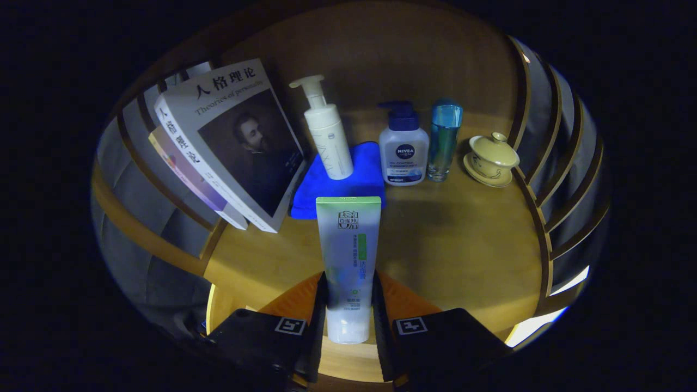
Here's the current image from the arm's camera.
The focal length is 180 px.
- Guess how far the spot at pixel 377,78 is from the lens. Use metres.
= 0.197
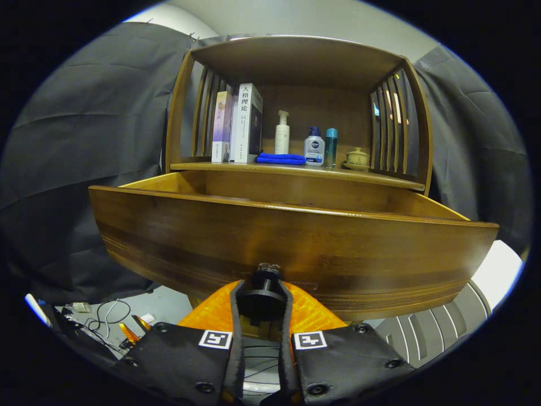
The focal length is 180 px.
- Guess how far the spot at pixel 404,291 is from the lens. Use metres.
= 0.144
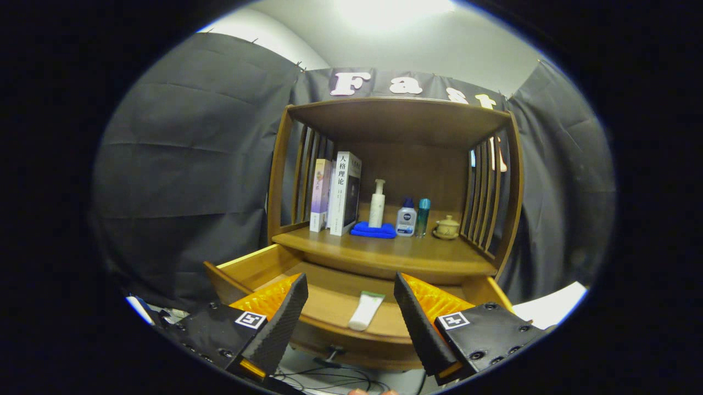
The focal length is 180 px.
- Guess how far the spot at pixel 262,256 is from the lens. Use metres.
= 0.371
